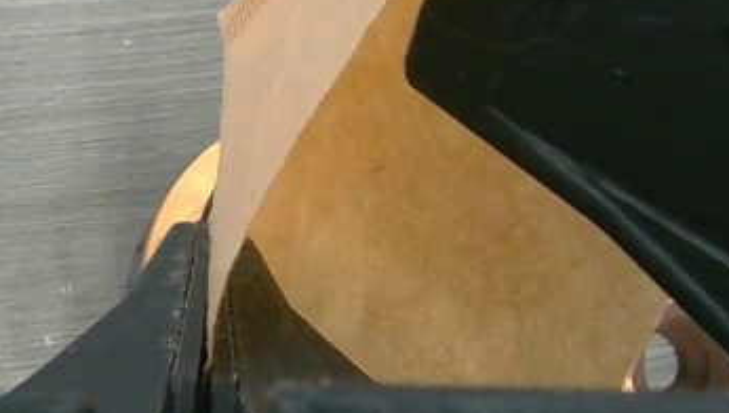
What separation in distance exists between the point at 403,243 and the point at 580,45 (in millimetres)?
56

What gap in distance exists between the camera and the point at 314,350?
9.5 cm

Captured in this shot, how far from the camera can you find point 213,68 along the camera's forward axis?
0.415 meters

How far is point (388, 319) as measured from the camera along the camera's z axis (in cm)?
14.2

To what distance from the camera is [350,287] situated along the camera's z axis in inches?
5.49

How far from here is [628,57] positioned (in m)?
0.087

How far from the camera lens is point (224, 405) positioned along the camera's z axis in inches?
3.12

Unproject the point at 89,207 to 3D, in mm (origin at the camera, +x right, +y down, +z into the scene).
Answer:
(-121, 1, 390)

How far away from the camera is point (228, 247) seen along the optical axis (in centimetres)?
11.0

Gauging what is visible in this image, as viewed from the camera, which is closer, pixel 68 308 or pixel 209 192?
pixel 209 192

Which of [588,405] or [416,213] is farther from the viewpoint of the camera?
[416,213]

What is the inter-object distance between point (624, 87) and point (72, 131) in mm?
339

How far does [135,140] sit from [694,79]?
1.124 ft

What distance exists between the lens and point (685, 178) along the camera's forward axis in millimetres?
89

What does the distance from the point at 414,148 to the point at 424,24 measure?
0.114 feet

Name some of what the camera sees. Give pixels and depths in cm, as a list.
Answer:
- brown paper coffee filter (437, 224): 14.1 cm

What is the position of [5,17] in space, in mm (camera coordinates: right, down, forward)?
(-160, -84, 384)

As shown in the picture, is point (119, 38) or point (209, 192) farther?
point (119, 38)
